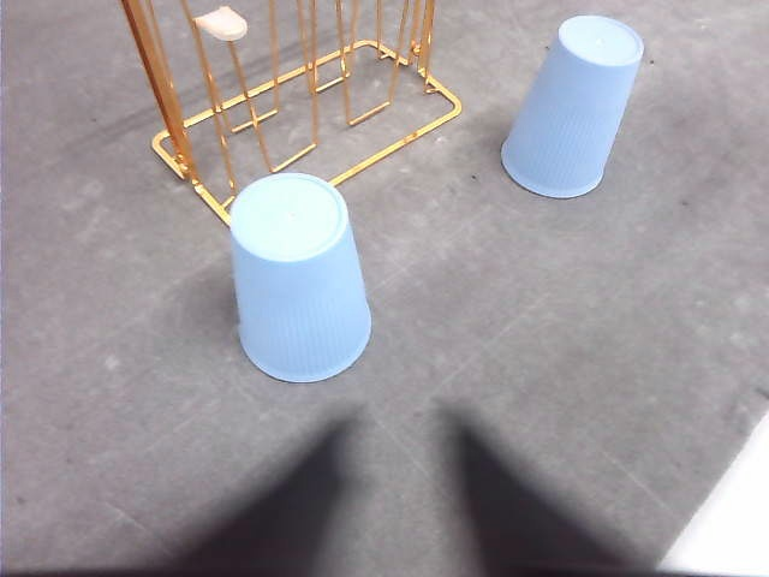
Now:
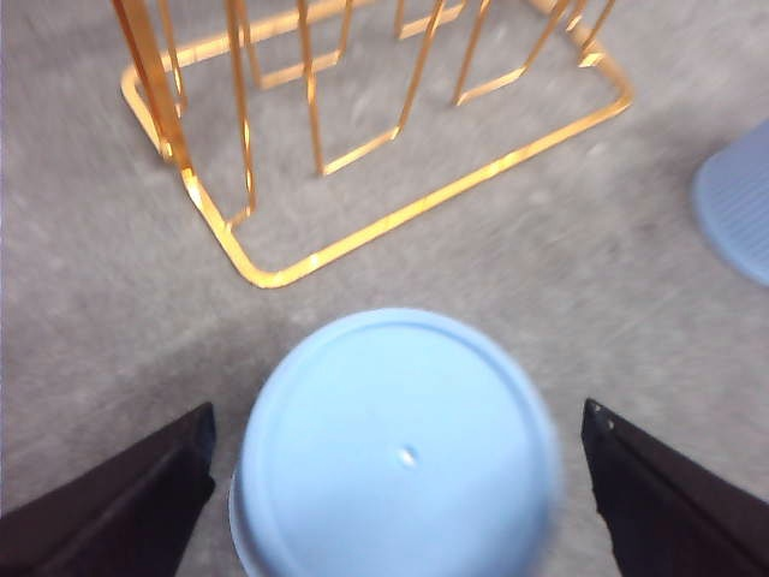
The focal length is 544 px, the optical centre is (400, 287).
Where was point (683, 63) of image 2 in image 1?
[494, 83]
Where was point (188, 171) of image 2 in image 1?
[197, 182]
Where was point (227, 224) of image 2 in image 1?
[222, 206]
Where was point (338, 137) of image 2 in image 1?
[280, 154]
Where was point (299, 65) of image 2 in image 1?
[254, 119]
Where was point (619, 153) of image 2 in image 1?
[454, 139]
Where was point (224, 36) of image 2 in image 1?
[208, 109]
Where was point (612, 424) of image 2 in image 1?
on the gripper
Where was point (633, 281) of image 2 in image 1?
[464, 205]
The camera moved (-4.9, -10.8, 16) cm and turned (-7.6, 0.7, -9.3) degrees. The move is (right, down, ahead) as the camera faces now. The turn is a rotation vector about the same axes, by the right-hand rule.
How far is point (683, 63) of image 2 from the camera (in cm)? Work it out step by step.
Match in image 1: (494, 83)
Lens distortion: small
Without the rotation = (494, 83) rotated by (7.6, -0.7, 9.3) degrees = (532, 16)
Shift in x = 532 - 683 = -151 px
Pixels from centre = 532 - 400 = 132 px
Depth = (focal length × move right - pixels from centre × move ahead) / shift = (544 × (-4.9) - 132 × 16) / (-151) = (-2665.6 - 2112) / (-151) = -4777.6 / (-151) = 31.6 cm
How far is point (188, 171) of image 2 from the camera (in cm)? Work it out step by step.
Match in image 1: (197, 182)
Lens distortion: small
Without the rotation = (197, 182) rotated by (7.6, -0.7, 9.3) degrees = (208, 70)
Shift in y = 70 - 171 = -101 px
Pixels from centre = 70 - 287 = -217 px
Depth = (focal length × move down - pixels from centre × move ahead) / shift = (544 × (-10.8) - (-217) × 16) / (-101) = (-5875.2 - (-3472)) / (-101) = -2403.2 / (-101) = 23.8 cm
